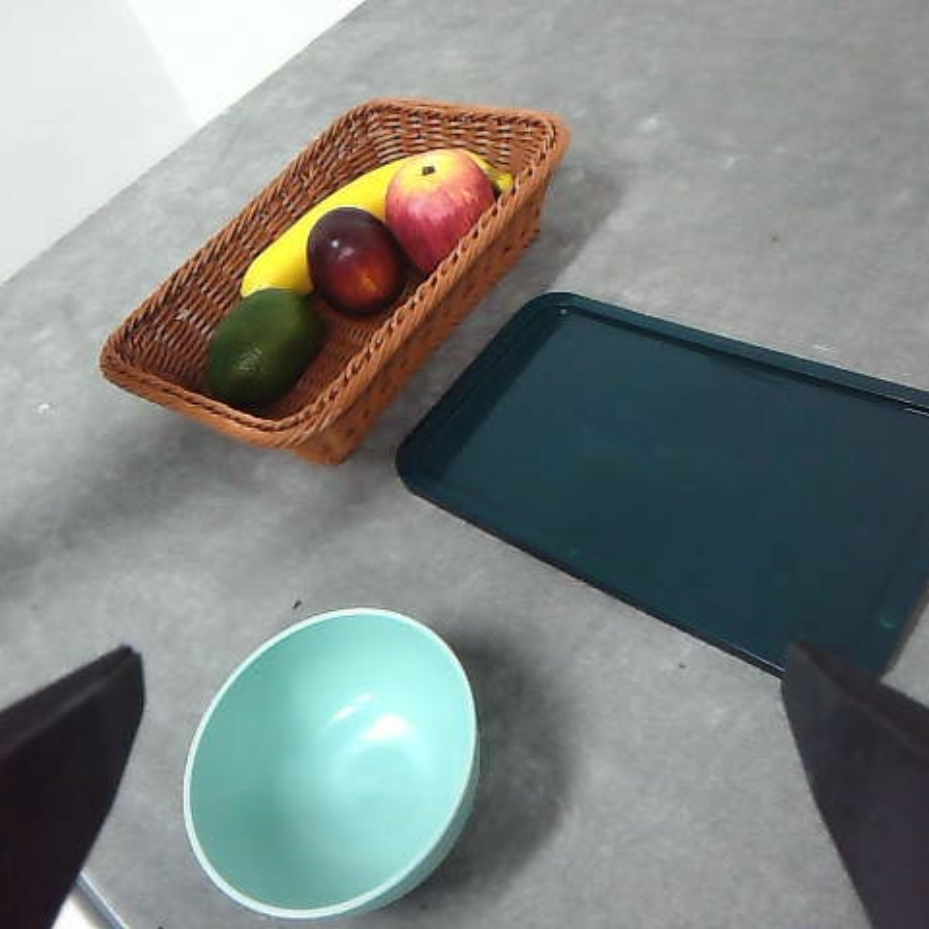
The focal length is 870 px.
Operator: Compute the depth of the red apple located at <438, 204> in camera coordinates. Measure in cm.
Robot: 52.4cm
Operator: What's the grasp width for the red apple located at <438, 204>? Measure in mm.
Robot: 69mm
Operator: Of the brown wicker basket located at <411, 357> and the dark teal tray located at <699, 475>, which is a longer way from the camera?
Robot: the brown wicker basket
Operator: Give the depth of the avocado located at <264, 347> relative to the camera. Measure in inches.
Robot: 20.7in
